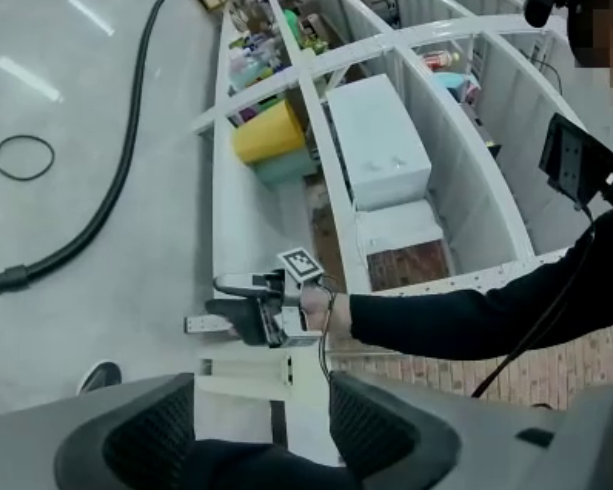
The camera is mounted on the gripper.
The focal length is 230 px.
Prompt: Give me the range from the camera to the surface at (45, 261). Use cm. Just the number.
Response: 33

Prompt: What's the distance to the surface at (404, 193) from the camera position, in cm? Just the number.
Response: 76

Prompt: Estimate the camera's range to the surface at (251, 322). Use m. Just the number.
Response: 0.34

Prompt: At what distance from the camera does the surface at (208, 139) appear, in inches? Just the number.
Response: 45

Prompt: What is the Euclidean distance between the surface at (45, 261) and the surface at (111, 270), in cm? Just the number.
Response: 19

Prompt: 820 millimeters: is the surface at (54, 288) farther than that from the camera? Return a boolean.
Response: false

